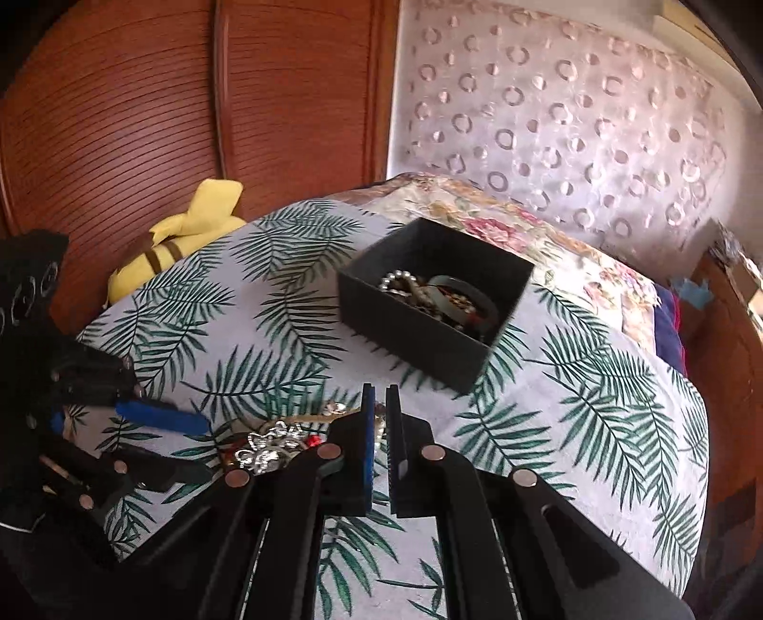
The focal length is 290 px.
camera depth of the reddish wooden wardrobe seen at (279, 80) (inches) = 27
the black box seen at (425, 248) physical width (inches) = 5
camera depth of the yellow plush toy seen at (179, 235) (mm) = 526
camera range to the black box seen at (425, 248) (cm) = 30
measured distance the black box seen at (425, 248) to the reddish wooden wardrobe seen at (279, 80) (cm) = 89
